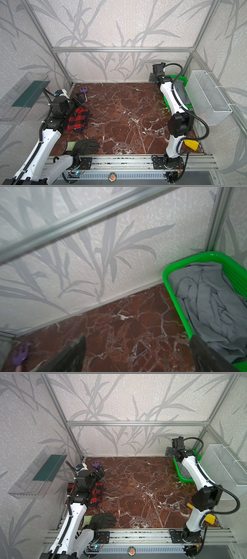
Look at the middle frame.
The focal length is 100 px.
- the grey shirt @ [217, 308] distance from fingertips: 420 mm
